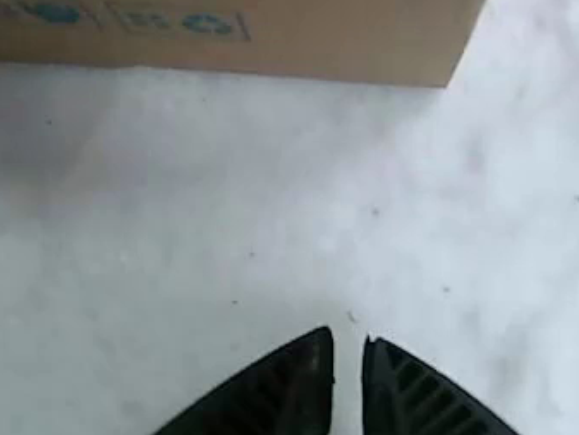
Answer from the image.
**Checking: how far is the point at (416, 361) from my camera right now, in millimeters? Number only.**
123

**Distance of the point at (454, 226) from the lens, in millimeters? Number only.**
144

**Give an estimate of the distance between the point at (454, 226) and the point at (107, 57). (in millimeters) Number only.**
71

**Between the point at (457, 258) and the point at (332, 90), what's the distance, in millimeters? Number only.**
40

